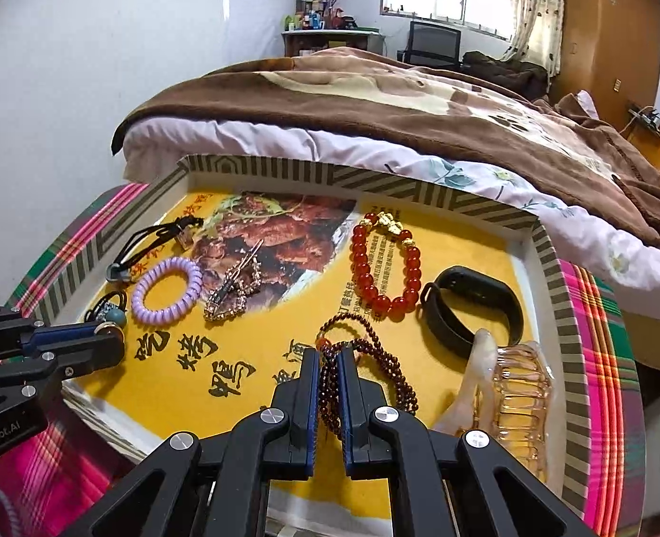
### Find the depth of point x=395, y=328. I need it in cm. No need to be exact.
Roughly 16 cm.

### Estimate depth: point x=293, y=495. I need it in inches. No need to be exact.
The camera is 4 in from point x=293, y=495.

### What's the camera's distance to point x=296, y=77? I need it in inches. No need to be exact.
Somewhere near 27 in.

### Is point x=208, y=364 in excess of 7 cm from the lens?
yep

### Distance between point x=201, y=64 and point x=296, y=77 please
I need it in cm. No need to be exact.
Looks like 111 cm.

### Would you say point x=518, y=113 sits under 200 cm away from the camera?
yep

